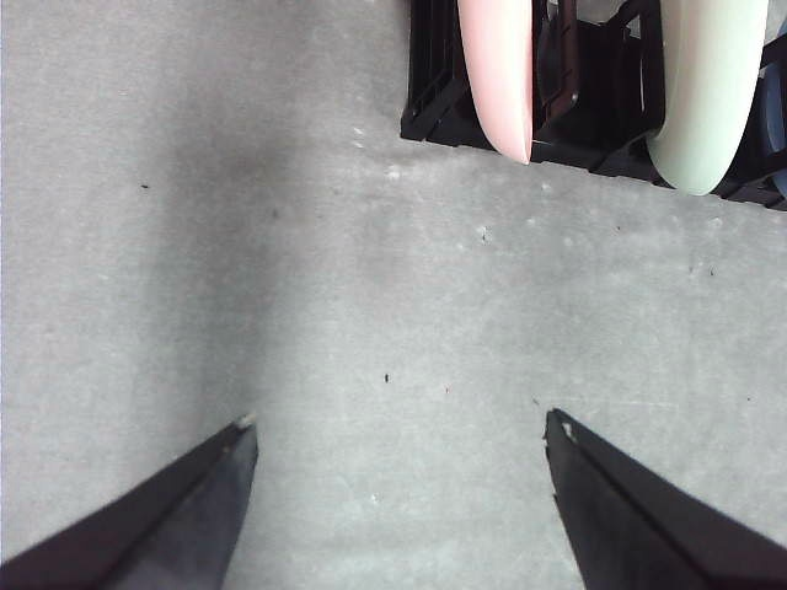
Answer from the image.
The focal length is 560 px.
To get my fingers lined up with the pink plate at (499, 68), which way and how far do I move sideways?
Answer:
1.8 inches to the right.
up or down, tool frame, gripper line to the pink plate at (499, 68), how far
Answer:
3.1 inches up.
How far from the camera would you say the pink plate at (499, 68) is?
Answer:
10.9 inches.
